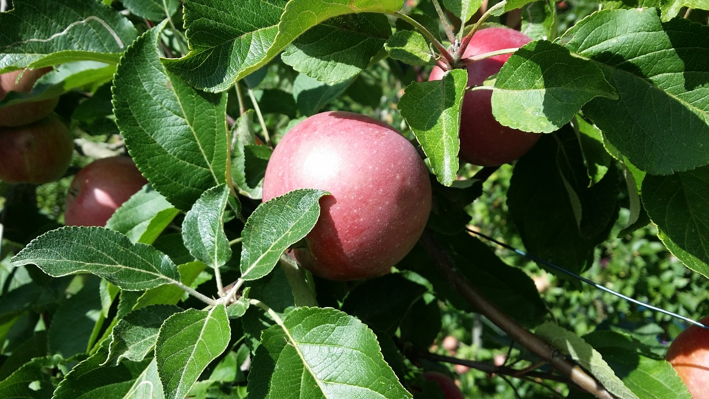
the green leaf at pixel 170,126 depth estimate (centimetres): 32.5
the ripe red apple at pixel 356,192 to the green leaf at pixel 170,126 dist (centimetres): 10.0
farther one between point 708,64 and point 59,335: point 59,335
depth gap point 241,138 vs the ripe red apple at pixel 356,192 (centimetres): 8.2
